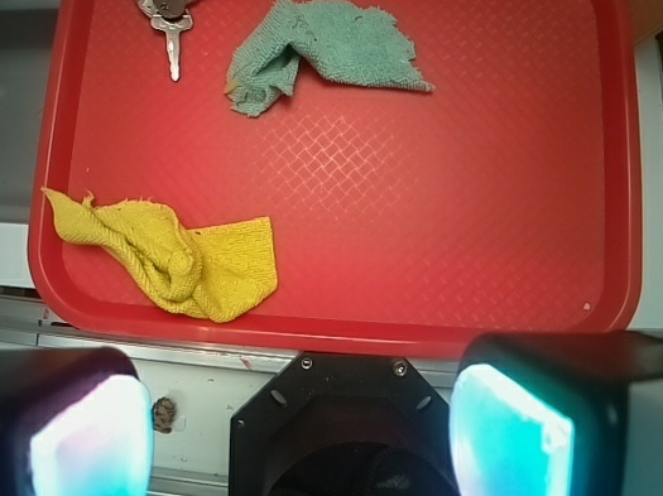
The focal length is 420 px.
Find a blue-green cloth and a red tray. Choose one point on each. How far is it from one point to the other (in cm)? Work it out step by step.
Blue-green cloth: at (325, 48), depth ≈ 29.8 cm
Red tray: at (431, 258), depth ≈ 28.9 cm
Difference in the image plane ≈ 16.7 cm
Depth difference = 29.8 − 28.9 = 0.9 cm
Distance = √(difference in the image plane² + depth difference²) = √(16.7² + 0.9²) = 16.7 cm
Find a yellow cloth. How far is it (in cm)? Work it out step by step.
Pixel: (187, 255)
Edges: (151, 299), (164, 204)
Apparent span = √((164 − 151)² + (299 − 204)²) = 96 px
Physical span ≈ 6.5 cm
Depth = focal length × physical span ÷ apparent span = 420 × 6.5 ÷ 96 = 28.4 cm
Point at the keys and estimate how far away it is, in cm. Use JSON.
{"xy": [169, 3], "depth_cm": 30.9}
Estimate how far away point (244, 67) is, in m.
0.296
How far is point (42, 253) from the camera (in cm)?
29.1
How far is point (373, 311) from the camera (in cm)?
28.7
